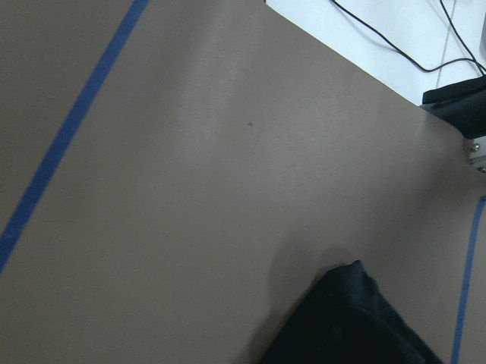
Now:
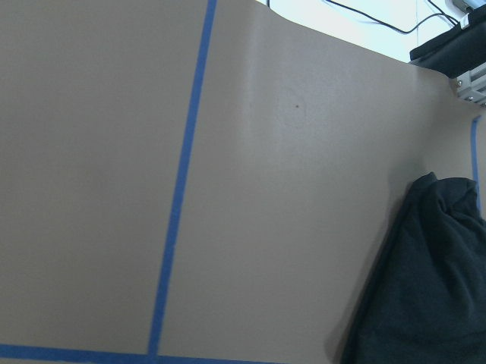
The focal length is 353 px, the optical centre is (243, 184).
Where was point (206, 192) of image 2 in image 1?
[70, 216]
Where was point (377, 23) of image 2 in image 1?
[392, 49]
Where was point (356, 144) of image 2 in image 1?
[319, 195]
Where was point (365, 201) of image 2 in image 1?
[311, 277]
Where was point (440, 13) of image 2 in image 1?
[471, 59]
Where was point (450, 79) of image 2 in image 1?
[465, 139]
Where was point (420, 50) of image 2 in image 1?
[436, 94]
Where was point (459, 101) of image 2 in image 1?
[470, 169]
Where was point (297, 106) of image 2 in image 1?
[250, 124]
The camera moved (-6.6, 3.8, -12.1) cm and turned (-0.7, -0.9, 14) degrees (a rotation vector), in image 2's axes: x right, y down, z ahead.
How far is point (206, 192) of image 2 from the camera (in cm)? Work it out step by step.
In image 1: (70, 216)
Lens distortion: small
With the camera's turn undone = (70, 216) rotated by (0.7, 0.9, -14) degrees = (89, 251)
Disparity in x = 89 - 206 = -117 px
Pixels from centre = 89 - 243 = -154 px
Depth = (focal length × move right - pixels from centre × move ahead) / disparity = (353 × (-6.6) - (-154) × (-12.1)) / (-117) = (-2329.8 - 1863.4) / (-117) = -4193.2 / (-117) = 35.8 cm
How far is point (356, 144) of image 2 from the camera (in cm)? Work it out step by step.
In image 1: (319, 195)
Lens distortion: small
With the camera's turn undone = (319, 195) rotated by (0.7, 0.9, -14) degrees = (325, 171)
Disparity in x = 325 - 356 = -31 px
Pixels from centre = 325 - 243 = 82 px
Depth = (focal length × move right - pixels from centre × move ahead) / disparity = (353 × (-6.6) - 82 × (-12.1)) / (-31) = (-2329.8 - (-992.2)) / (-31) = -1337.6 / (-31) = 43.1 cm
